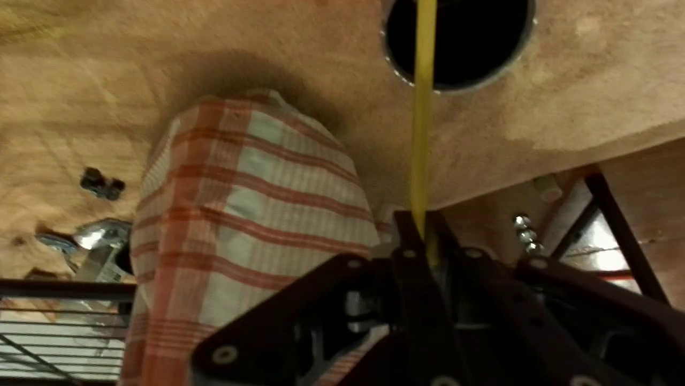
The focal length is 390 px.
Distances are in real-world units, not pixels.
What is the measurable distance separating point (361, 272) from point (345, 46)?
22.2 centimetres

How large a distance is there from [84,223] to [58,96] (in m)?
0.204

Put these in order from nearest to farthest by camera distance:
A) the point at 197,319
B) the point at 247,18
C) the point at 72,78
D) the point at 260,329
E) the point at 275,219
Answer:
the point at 260,329 < the point at 197,319 < the point at 275,219 < the point at 247,18 < the point at 72,78

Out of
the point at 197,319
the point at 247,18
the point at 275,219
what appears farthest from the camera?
the point at 247,18

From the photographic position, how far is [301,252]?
256mm

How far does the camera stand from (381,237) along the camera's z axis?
301 mm

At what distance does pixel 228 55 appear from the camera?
11.99 inches

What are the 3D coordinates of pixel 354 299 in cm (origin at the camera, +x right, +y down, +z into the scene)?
(0.3, 3.1, 11.7)

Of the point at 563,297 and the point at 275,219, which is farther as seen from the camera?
the point at 275,219

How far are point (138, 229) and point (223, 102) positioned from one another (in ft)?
0.425

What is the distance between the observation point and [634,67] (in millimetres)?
292

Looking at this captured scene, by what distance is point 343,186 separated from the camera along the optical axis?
0.284 m

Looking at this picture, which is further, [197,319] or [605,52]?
[605,52]

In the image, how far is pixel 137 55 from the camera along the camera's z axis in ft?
1.016

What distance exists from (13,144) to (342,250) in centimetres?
36.7

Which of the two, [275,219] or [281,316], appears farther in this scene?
[275,219]

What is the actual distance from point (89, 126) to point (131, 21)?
0.132 metres

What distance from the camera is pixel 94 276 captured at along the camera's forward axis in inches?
19.37

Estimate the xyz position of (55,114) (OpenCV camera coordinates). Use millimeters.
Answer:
(-267, -73, 362)

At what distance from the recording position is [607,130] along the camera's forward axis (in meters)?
0.337

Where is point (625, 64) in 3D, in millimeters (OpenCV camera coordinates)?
(206, -96, 289)

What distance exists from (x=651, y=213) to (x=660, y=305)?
0.416m

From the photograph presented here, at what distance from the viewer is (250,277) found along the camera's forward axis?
0.791 feet
